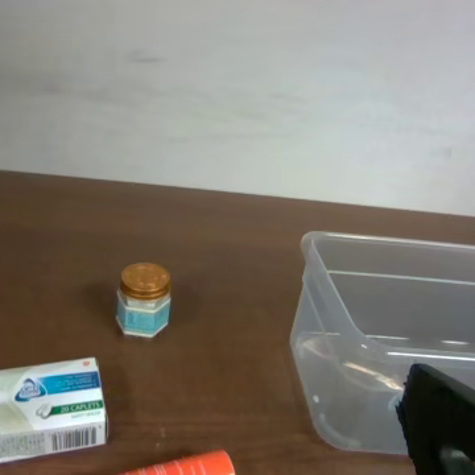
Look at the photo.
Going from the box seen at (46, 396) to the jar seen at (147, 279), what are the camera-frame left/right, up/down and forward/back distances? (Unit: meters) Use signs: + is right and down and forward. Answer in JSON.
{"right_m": 0.052, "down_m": -0.065, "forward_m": 0.077}
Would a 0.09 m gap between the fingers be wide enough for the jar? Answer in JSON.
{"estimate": true}
